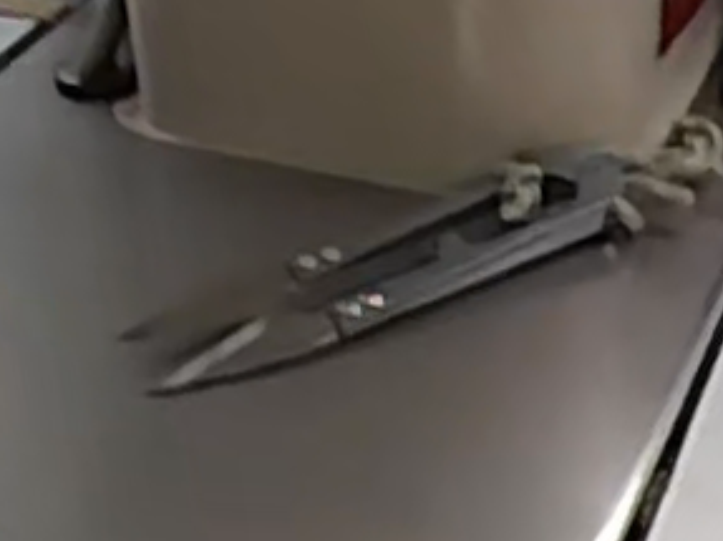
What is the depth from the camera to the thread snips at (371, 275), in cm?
33.2
